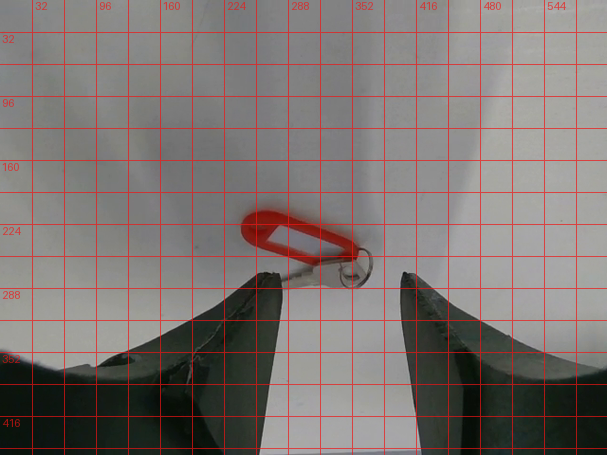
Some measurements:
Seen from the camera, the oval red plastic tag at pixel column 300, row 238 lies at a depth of 6.5 inches.
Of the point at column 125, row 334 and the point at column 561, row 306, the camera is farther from the point at column 125, row 334.
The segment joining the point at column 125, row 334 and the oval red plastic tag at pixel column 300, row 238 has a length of 5.4 inches.
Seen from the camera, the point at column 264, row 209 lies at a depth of 6.1 inches.
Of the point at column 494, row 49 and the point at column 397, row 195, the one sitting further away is the point at column 397, row 195.
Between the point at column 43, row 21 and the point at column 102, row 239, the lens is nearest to the point at column 43, row 21.
